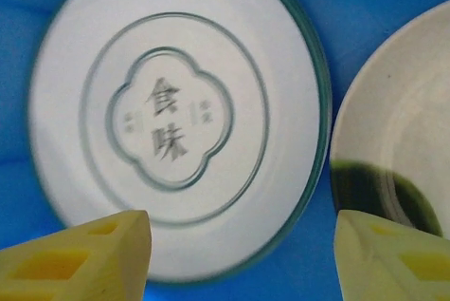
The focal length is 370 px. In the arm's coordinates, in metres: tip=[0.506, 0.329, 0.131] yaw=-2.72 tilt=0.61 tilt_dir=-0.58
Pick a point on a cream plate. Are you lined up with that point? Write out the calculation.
Cream plate: pixel (448, 124)
Where the gripper would land if it went straight down: (305, 177)
Gap right in the picture: about 0.060 m
Gap up in the picture: about 0.024 m
Picture right, in the arm's axes = (cos(yaw), sin(yaw)) = (cos(-2.72), sin(-2.72)) = (-0.912, -0.409)
Picture up, in the arm's axes = (-sin(yaw), cos(yaw)) = (0.409, -0.912)
Move = gap right * picture right + gap up * picture up = 0.060 * (-0.912, -0.409) + 0.024 * (0.409, -0.912) = (-0.045, -0.046) m
Goal = tip + move = (0.506, 0.329) + (-0.045, -0.046) = (0.461, 0.283) m
Distance to move = sqrt((-0.045)^2 + (-0.046)^2) = 0.064 m
Lined up (within 0.02 m)? 0.064 >= 0.02, so no
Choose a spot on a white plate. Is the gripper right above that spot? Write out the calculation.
White plate: pixel (173, 105)
Where the gripper would land if it went straight down: (305, 177)
Gap right in the picture: about -0.073 m
Gap up in the picture: about 0.032 m
Picture right, in the arm's axes = (cos(yaw), sin(yaw)) = (cos(-2.72), sin(-2.72)) = (-0.912, -0.409)
Picture up, in the arm's axes = (-sin(yaw), cos(yaw)) = (0.409, -0.912)
Move = gap right * picture right + gap up * picture up = -0.073 * (-0.912, -0.409) + 0.032 * (0.409, -0.912) = (0.080, 0.001) m
Goal = tip + move = (0.506, 0.329) + (0.080, 0.001) = (0.586, 0.330) m
Distance to move = sqrt(0.080^2 + 0.001^2) = 0.080 m
Lined up (within 0.02 m)? 0.080 >= 0.02, so no
